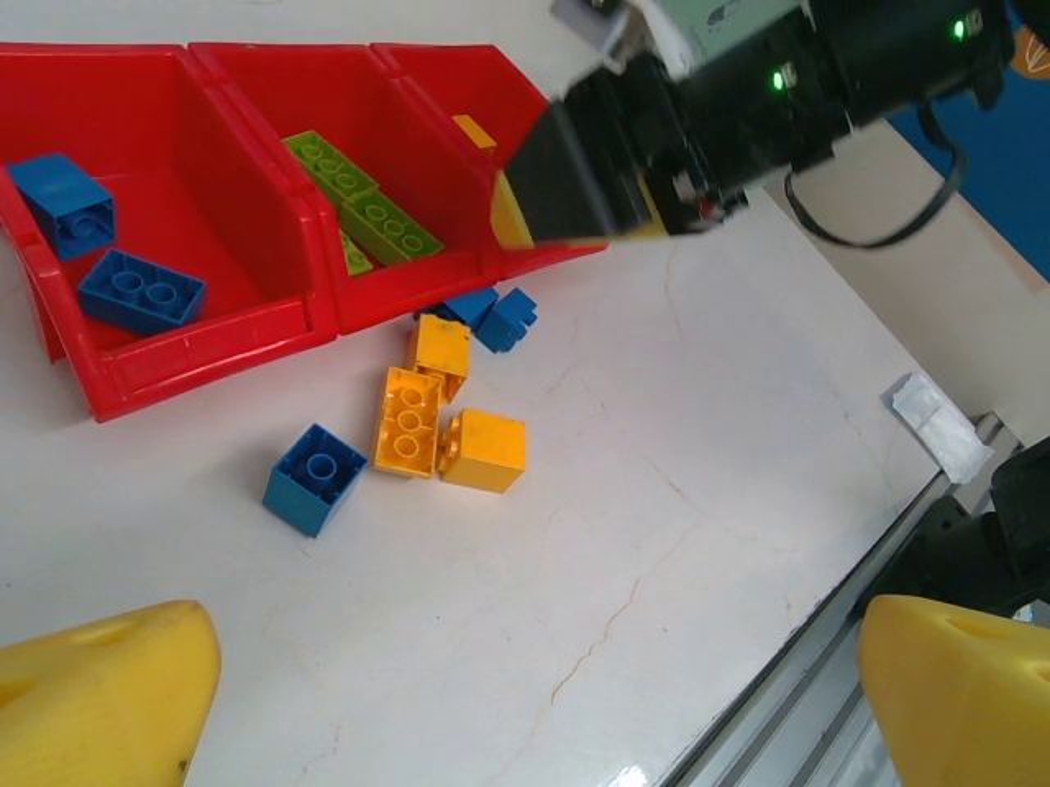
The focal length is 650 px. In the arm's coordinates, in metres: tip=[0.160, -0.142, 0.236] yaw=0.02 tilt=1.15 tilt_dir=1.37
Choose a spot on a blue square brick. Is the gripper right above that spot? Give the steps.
Blue square brick: at (133, 294)
Where the gripper would land: below the picture
Gap right in the picture ~ -0.123 m
Gap up in the picture ~ 0.201 m
Picture right, in the arm's axes = (cos(yaw), sin(yaw)) = (cos(0.02), sin(0.02)) = (1.000, 0.020)
Picture up, in the arm's axes = (-sin(yaw), cos(yaw)) = (-0.020, 1.000)
Move = gap right * picture right + gap up * picture up = -0.123 * (1.000, 0.020) + 0.201 * (-0.020, 1.000) = (-0.127, 0.199) m
New position = tip + move = (0.160, -0.142) + (-0.127, 0.199) = (0.033, 0.057) m
Distance to move = sqrt((-0.127)**2 + 0.199**2) = 0.236 m
Lined up (within 0.02 m)? 0.236 >= 0.02, so no
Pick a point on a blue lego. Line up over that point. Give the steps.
Blue lego: at (74, 212)
Where the gripper would land: below the picture
Gap right in the picture ~ -0.160 m
Gap up in the picture ~ 0.235 m
Picture right, in the arm's axes = (cos(yaw), sin(yaw)) = (cos(0.02), sin(0.02)) = (1.000, 0.020)
Picture up, in the arm's axes = (-sin(yaw), cos(yaw)) = (-0.020, 1.000)
Move = gap right * picture right + gap up * picture up = -0.160 * (1.000, 0.020) + 0.235 * (-0.020, 1.000) = (-0.165, 0.232) m
New position = tip + move = (0.160, -0.142) + (-0.165, 0.232) = (-0.005, 0.090) m
Distance to move = sqrt((-0.165)**2 + 0.232**2) = 0.285 m
Already lined up (within 0.02 m)? 0.285 >= 0.02, so no
